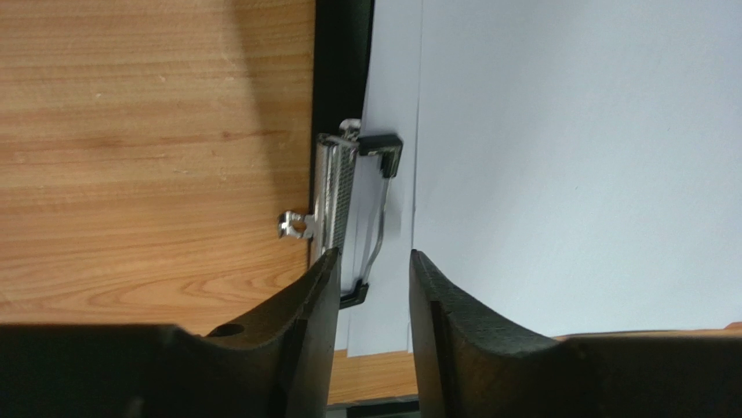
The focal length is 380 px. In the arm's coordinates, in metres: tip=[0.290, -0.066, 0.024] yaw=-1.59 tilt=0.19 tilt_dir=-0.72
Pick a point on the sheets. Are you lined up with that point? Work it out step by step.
Sheets: at (566, 157)
Where the gripper would land: (369, 227)
Gap right in the picture ≈ 0.081 m
Gap up in the picture ≈ 0.030 m
Picture right, in the arm's axes = (cos(yaw), sin(yaw)) = (cos(-1.59), sin(-1.59)) = (-0.019, -1.000)
Picture up, in the arm's axes = (-sin(yaw), cos(yaw)) = (1.000, -0.019)
Move = gap right × picture right + gap up × picture up = 0.081 × (-0.019, -1.000) + 0.030 × (1.000, -0.019) = (0.028, -0.082) m
New position = tip + move = (0.290, -0.066) + (0.028, -0.082) = (0.318, -0.148) m
Distance to move = √(0.028² + (-0.082)²) = 0.087 m
Lined up (within 0.02 m)? 0.087 ≥ 0.02, so no
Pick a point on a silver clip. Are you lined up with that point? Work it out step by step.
Silver clip: at (334, 205)
Where the gripper would land: (369, 227)
Gap right in the picture ≈ -0.013 m
Gap up in the picture ≈ 0.020 m
Picture right, in the arm's axes = (cos(yaw), sin(yaw)) = (cos(-1.59), sin(-1.59)) = (-0.019, -1.000)
Picture up, in the arm's axes = (-sin(yaw), cos(yaw)) = (1.000, -0.019)
Move = gap right × picture right + gap up × picture up = -0.013 × (-0.019, -1.000) + 0.020 × (1.000, -0.019) = (0.020, 0.013) m
New position = tip + move = (0.290, -0.066) + (0.020, 0.013) = (0.310, -0.053) m
Distance to move = √(0.020² + 0.013²) = 0.024 m
Lined up (within 0.02 m)? 0.024 ≥ 0.02, so no
